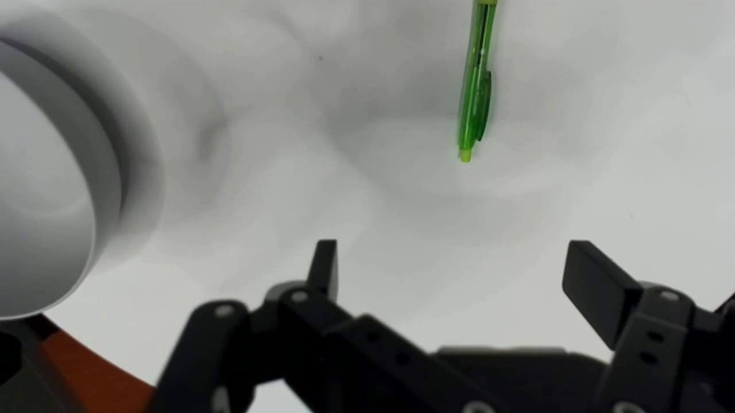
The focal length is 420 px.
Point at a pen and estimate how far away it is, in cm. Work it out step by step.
Location: (476, 86)
Edges: (463, 79), (491, 82)
Size in pixels = √((491 − 463)² + (82 − 79)²) = 28 px
Actual size ≈ 1.6 cm
Distance = focal length × actual size / size in pixels = 420 × 1.6 / 28 = 24.0 cm
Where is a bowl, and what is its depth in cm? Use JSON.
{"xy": [106, 172], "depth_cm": 23.4}
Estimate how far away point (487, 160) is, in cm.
26.4
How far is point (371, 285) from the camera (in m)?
0.311
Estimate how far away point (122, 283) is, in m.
0.322
